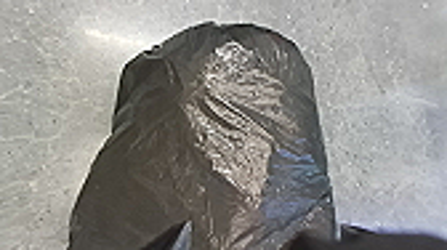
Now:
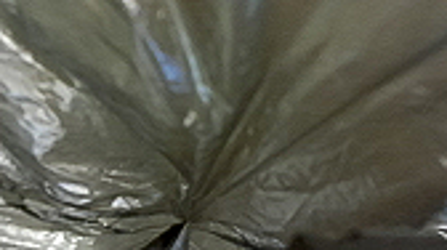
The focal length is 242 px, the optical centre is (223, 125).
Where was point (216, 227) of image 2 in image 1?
out of view
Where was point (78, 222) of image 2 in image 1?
out of view
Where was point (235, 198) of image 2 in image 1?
out of view
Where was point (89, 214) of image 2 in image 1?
out of view
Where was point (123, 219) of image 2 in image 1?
out of view
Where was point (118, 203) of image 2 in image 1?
out of view
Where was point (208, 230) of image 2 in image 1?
out of view
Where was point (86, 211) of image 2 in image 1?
out of view
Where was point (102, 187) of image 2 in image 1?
out of view
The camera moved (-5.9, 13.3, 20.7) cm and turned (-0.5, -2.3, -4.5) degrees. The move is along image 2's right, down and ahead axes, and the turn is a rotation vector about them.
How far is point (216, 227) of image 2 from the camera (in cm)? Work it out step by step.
Same point in image 1: out of view, so can't triangulate
Depth by eye ≈ 12.7 cm
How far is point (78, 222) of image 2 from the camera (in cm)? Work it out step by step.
Same point in image 1: out of view, so can't triangulate
Depth by eye ≈ 12.5 cm
